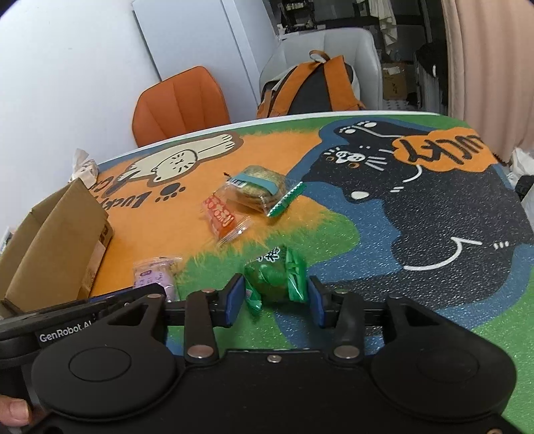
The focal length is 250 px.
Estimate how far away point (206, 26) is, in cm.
83.4
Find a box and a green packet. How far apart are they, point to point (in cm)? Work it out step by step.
Box: at (76, 222), depth ≈ 23.4 cm
Green packet: at (275, 277), depth ≈ 12.9 cm
Gap across the image ≈ 24.2 cm
Depth gap = 23.4 − 12.9 = 10.5 cm
Straight-line distance = √(gap across the image² + depth gap²) = √(24.2² + 10.5²) = 26.4 cm
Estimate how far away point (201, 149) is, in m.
0.449
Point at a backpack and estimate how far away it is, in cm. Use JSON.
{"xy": [319, 85], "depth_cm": 64.4}
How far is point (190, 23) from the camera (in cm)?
82.6
